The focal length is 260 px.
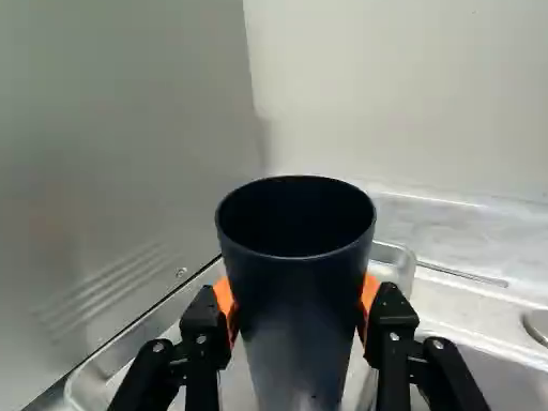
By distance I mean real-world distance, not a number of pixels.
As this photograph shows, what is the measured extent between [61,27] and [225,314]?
0.22 meters

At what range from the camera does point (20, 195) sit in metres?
0.18

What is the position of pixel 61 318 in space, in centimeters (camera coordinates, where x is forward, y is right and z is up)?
(20.7, -16.8, -9.0)

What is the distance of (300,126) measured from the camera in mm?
398

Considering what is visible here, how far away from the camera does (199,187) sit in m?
0.30

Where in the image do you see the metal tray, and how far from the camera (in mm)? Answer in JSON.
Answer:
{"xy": [141, 328], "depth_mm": 261}

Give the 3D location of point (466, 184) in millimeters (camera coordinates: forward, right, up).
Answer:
(304, 241, 27)

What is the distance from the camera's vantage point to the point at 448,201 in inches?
12.22

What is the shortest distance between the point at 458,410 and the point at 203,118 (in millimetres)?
308

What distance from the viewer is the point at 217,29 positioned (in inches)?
11.56

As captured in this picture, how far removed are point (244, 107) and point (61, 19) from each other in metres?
0.19

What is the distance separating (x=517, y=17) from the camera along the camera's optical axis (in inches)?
9.28

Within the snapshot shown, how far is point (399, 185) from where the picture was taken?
1.138 ft

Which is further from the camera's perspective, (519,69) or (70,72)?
(519,69)

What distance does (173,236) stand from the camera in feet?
0.93

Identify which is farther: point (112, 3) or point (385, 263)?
point (385, 263)

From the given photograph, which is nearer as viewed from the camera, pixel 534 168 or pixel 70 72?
pixel 70 72

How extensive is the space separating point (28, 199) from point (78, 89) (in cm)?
8.4
